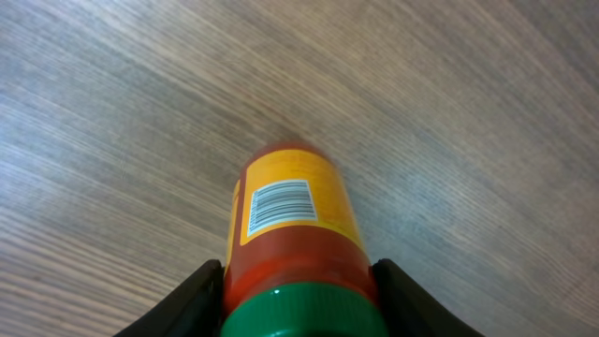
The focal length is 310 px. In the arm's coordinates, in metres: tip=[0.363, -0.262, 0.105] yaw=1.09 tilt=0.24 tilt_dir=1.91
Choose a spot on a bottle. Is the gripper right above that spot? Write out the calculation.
Bottle: at (300, 293)
Going straight down, the gripper lands at: (270, 171)
Offset right in the picture ≈ -0.002 m
Offset up in the picture ≈ 0.013 m (measured parallel to the ground, though from here the point appears below the landing spot)
Picture right, in the arm's axes = (cos(yaw), sin(yaw)) = (cos(1.09), sin(1.09)) = (0.462, 0.887)
Picture up, in the arm's axes = (-sin(yaw), cos(yaw)) = (-0.887, 0.462)
Move = offset right × picture right + offset up × picture up = -0.002 × (0.462, 0.887) + 0.013 × (-0.887, 0.462) = (-0.012, 0.004) m
New position = tip + move = (0.363, -0.262) + (-0.012, 0.004) = (0.351, -0.258) m
Distance to move = √((-0.012)² + 0.004²) = 0.013 m
Lined up (within 0.02 m)? 0.013 < 0.02, so yes
